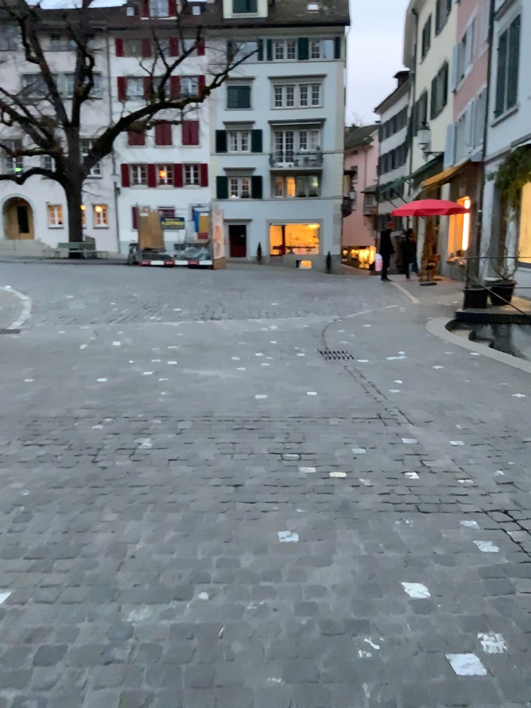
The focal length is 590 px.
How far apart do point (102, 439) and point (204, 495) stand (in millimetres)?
1120

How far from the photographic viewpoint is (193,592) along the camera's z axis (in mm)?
2230

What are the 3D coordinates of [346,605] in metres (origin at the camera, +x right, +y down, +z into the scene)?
(0.30, 0.96, 2.17)

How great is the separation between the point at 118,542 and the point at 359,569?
1042 millimetres

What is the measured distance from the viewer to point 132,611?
6.88 feet

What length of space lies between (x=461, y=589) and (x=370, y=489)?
37.8 inches

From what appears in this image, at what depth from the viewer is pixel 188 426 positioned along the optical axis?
167 inches

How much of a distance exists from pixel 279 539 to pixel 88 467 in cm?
136

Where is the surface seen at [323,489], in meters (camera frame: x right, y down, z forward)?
(0.32, 0.78, 3.21)

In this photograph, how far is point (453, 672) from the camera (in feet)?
6.06

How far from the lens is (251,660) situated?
1870 millimetres

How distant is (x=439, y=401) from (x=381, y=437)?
1.08 meters

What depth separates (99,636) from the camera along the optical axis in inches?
76.9

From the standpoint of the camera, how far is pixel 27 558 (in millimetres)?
2441

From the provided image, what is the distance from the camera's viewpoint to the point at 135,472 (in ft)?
11.0

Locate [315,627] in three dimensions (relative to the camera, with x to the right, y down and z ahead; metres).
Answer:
(0.18, 0.97, 2.03)

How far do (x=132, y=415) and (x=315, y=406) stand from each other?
145 centimetres

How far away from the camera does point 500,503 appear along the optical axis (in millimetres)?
3072
